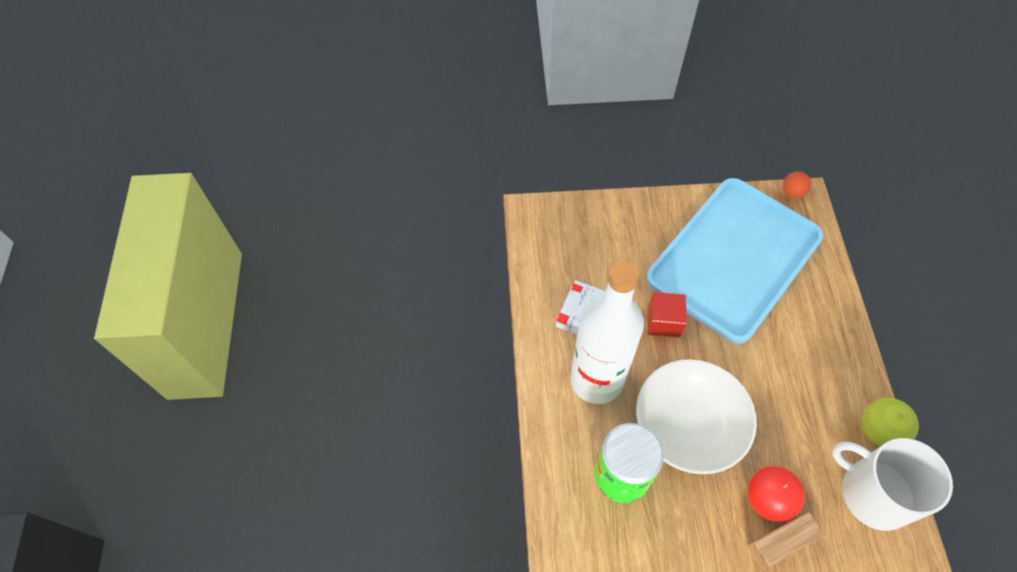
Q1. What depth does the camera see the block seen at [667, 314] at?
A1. 41.2 inches

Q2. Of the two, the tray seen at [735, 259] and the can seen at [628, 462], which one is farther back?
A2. the tray

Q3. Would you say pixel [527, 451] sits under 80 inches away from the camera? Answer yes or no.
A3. yes

